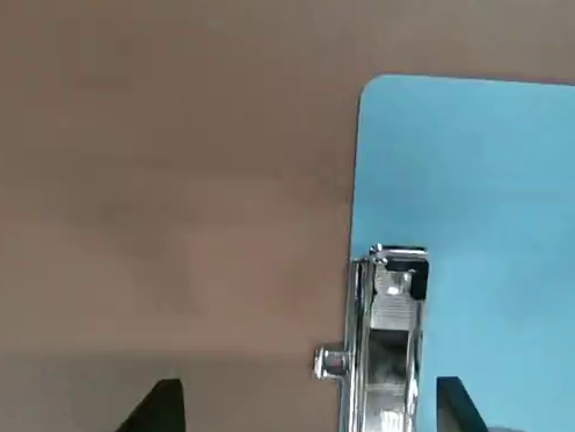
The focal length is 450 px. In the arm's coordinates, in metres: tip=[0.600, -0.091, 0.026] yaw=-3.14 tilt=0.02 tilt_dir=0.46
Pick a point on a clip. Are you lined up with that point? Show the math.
Clip: pixel (386, 362)
Spot straight below the gripper: (317, 360)
Gap right in the picture ≈ 0.026 m
Gap up in the picture ≈ 0.000 m
Picture right, in the arm's axes = (cos(yaw), sin(yaw)) = (cos(-3.14), sin(-3.14)) = (-1.000, -0.002)
Picture up, in the arm's axes = (-sin(yaw), cos(yaw)) = (0.002, -1.000)
Move = gap right × picture right + gap up × picture up = 0.026 × (-1.000, -0.002) + 0.000 × (0.002, -1.000) = (-0.026, 0.000) m
Goal = tip + move = (0.600, -0.091) + (-0.026, 0.000) = (0.574, -0.091) m
Distance to move = √((-0.026)² + 0.000²) = 0.026 m
Lined up (within 0.02 m)? 0.026 ≥ 0.02, so no
